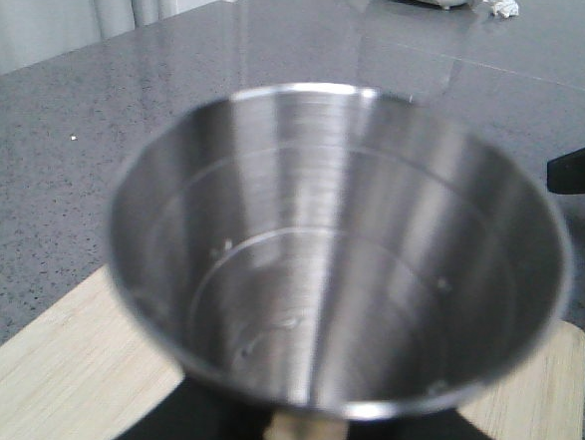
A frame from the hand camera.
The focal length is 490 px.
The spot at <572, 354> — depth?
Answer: About 28.4cm from the camera.
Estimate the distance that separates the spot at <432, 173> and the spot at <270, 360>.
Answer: Around 6.8cm.
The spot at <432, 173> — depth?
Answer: 12.2cm, roughly.
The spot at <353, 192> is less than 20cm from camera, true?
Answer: yes
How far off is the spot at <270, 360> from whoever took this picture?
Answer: Roughly 14.1cm from the viewpoint.
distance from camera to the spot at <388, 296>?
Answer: It's 13.6cm away.
